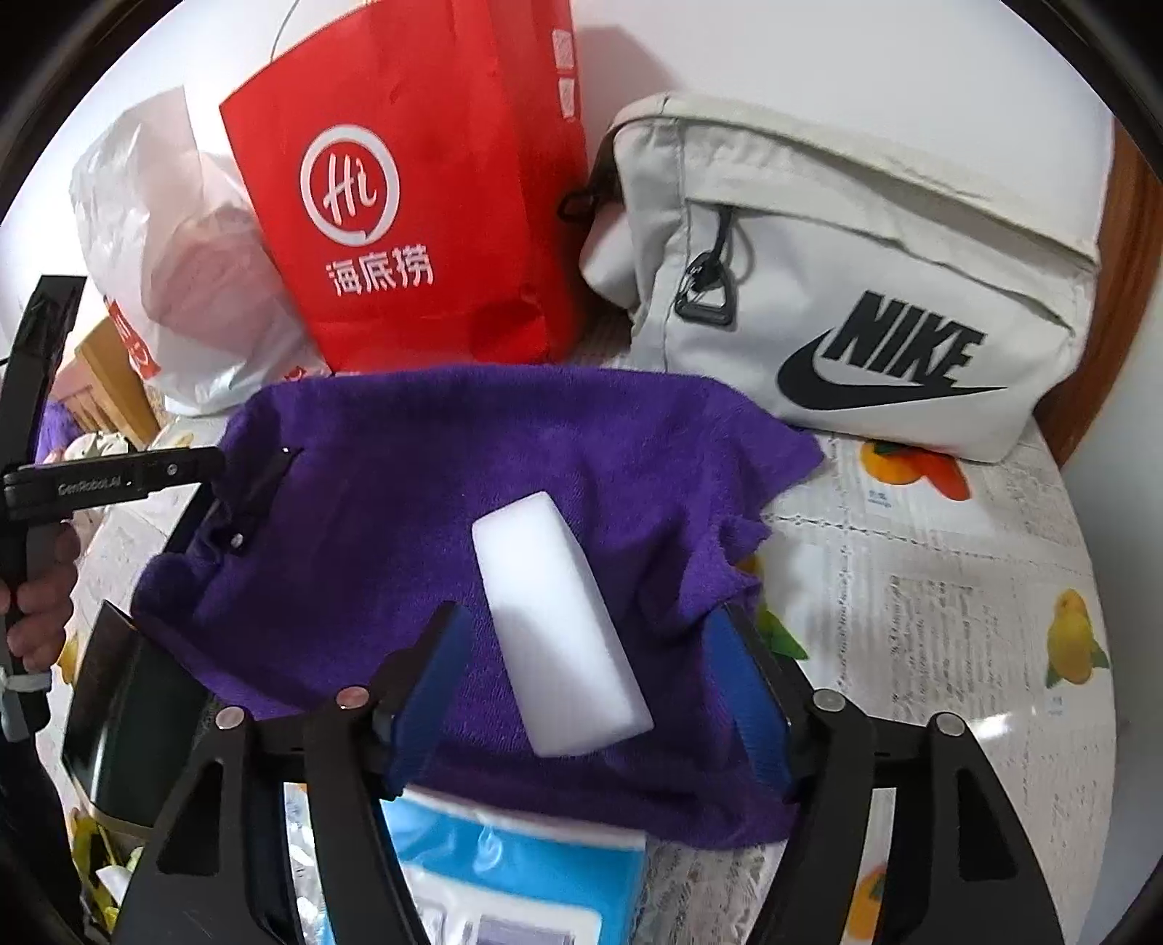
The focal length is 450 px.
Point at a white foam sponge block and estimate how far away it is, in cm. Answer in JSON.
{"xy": [560, 640], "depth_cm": 11.8}
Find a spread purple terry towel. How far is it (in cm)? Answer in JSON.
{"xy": [451, 509], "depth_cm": 22.8}
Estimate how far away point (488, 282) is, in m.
0.24
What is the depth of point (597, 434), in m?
0.24
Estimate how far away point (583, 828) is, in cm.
9.2
